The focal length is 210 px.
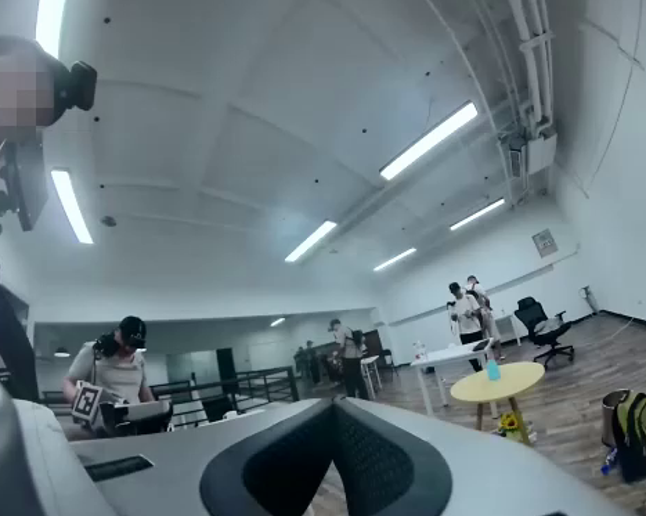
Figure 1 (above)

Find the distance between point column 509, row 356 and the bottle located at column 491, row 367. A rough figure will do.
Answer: 13 ft
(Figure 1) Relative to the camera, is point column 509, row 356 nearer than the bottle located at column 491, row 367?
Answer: no
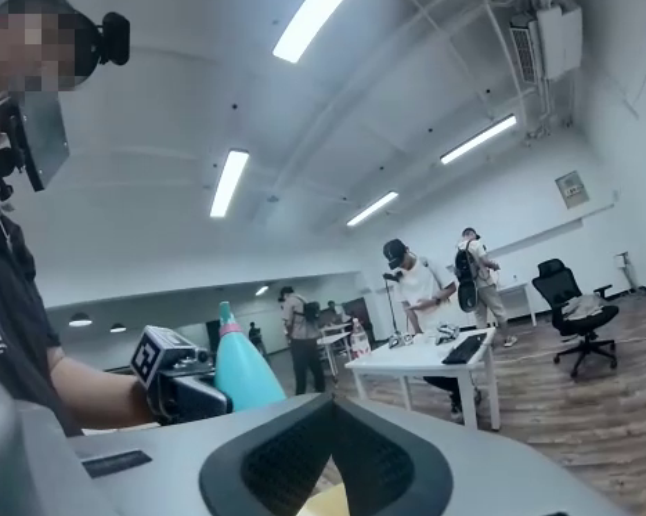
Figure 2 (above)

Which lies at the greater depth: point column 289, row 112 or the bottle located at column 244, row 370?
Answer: point column 289, row 112
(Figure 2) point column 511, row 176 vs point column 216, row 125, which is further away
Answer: point column 511, row 176
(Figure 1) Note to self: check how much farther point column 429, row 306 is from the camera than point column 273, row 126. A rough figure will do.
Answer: 11 ft
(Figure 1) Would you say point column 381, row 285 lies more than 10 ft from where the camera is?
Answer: yes
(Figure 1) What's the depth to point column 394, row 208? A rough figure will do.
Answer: 15 ft
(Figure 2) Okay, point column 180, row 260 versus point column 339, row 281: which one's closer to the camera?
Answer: point column 180, row 260
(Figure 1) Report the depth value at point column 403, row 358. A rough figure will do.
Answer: 21 ft
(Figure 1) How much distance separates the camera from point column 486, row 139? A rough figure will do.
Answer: 9 ft
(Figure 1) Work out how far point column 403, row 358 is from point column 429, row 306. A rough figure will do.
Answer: 7 ft
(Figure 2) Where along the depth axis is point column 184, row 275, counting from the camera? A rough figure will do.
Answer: 12 ft
